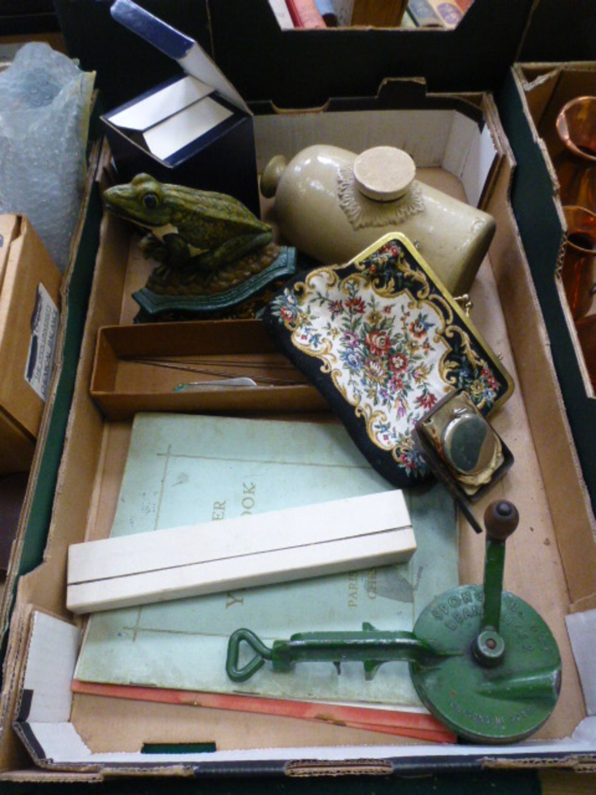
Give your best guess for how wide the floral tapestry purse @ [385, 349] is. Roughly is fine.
I'd put it at 7 inches.
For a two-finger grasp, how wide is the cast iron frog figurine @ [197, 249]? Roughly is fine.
Probably around 6 inches.
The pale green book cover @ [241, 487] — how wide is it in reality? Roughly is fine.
Close to 8 inches.
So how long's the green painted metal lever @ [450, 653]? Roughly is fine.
About 9 inches.
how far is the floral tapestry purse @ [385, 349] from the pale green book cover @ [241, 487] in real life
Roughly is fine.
Somewhere around 6 inches.
